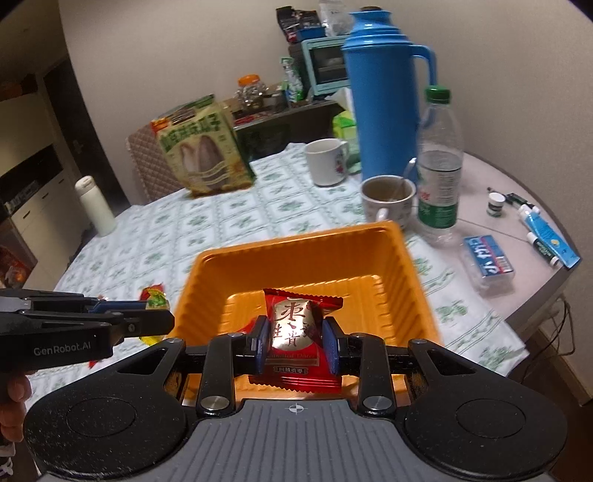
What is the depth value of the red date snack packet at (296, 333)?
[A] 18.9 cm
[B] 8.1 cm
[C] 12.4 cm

C

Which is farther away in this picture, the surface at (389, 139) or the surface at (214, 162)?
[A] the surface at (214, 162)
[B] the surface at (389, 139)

A

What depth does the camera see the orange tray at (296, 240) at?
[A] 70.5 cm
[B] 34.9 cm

B

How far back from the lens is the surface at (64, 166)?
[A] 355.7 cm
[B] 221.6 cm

B

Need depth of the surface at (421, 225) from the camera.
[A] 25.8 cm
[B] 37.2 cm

B

